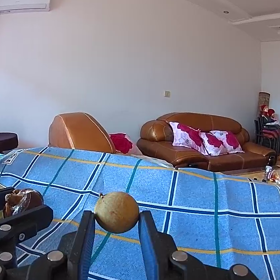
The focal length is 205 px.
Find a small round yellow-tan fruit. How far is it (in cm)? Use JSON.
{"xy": [116, 211], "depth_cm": 11.4}
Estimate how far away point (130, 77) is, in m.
2.573
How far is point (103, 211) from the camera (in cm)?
11.5
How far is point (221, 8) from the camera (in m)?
2.390
